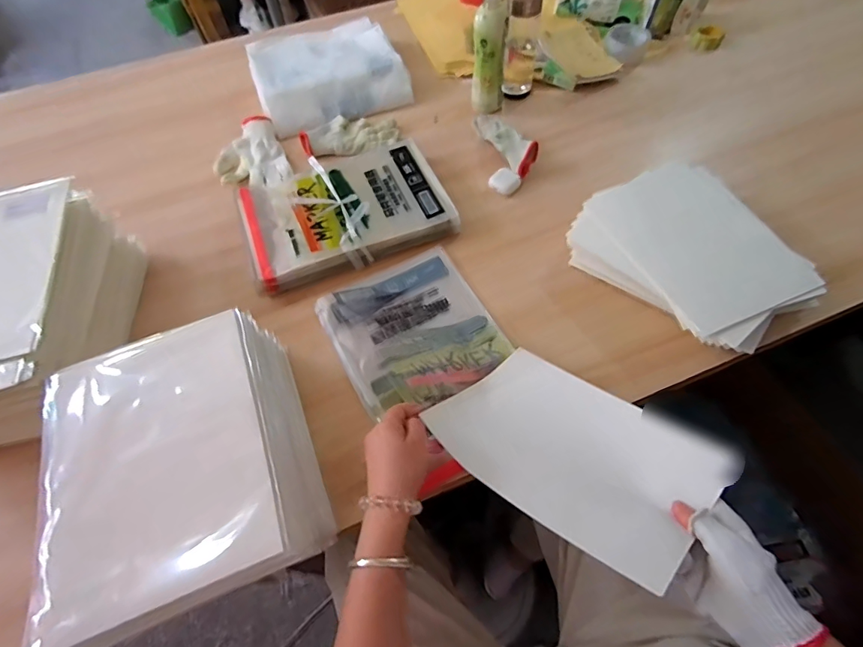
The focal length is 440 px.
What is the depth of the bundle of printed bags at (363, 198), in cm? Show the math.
Edge pixels: (248, 245), (444, 187)
Real size: about 34.5 cm
Apparent size = sqrt((444 - 248)^2 + (245 - 187)^2) = 204 px
Depth = focal length * real size / apparent size = 440 * 34.5 / 204 = 74.4 cm
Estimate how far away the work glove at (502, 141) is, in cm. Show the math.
Edge pixels: (473, 122), (534, 162)
Real size: about 14.0 cm
Apparent size = sqrt((534 - 473)^2 + (162 - 122)^2) = 73 px
Depth = focal length * real size / apparent size = 440 * 14.0 / 73 = 84.4 cm
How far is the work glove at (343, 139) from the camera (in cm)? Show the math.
Edge pixels: (298, 137), (400, 133)
Real size: about 20.0 cm
Apparent size = sqrt((400 - 298)^2 + (137 - 133)^2) = 102 px
Depth = focal length * real size / apparent size = 440 * 20.0 / 102 = 86.3 cm
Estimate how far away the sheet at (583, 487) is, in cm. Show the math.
Edge pixels: (423, 410), (680, 566)
Real size: about 31.9 cm
Apparent size = sqrt((680 - 423)^2 + (566 - 410)^2) = 301 px
Depth = focal length * real size / apparent size = 440 * 31.9 / 301 = 46.6 cm
